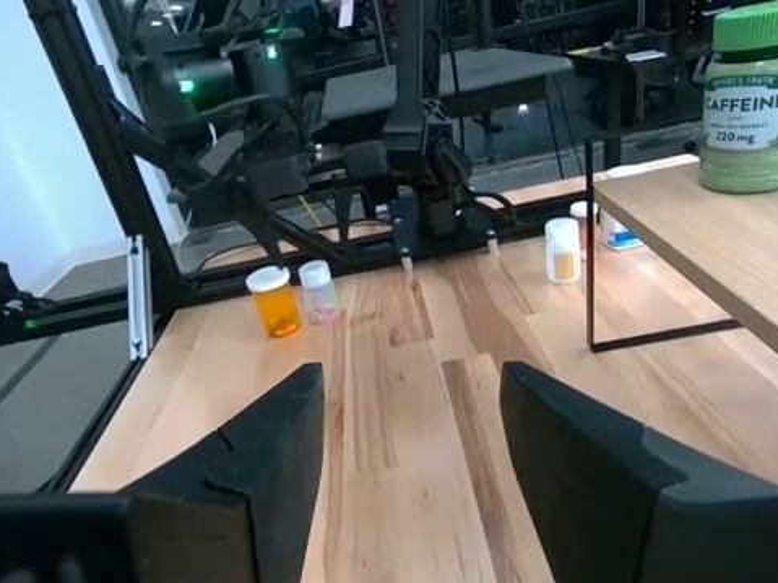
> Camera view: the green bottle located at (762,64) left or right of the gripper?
right
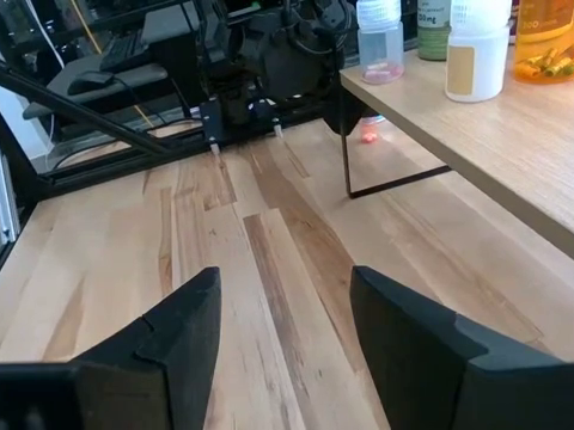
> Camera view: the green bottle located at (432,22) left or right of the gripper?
right
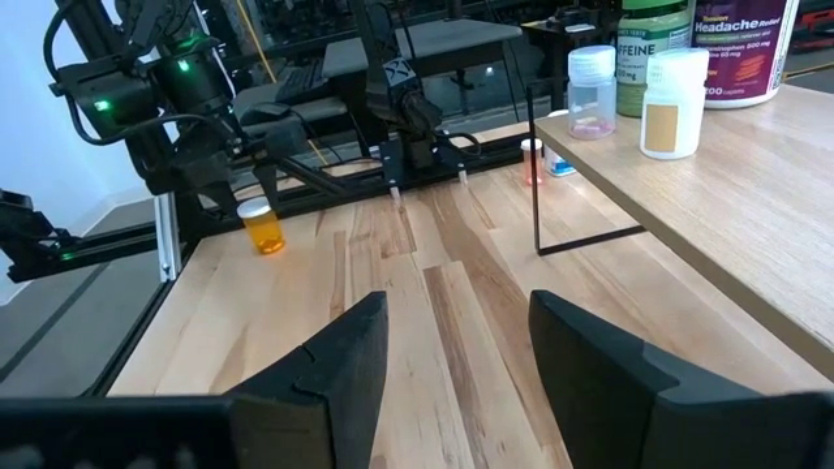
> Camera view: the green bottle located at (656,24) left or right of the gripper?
right
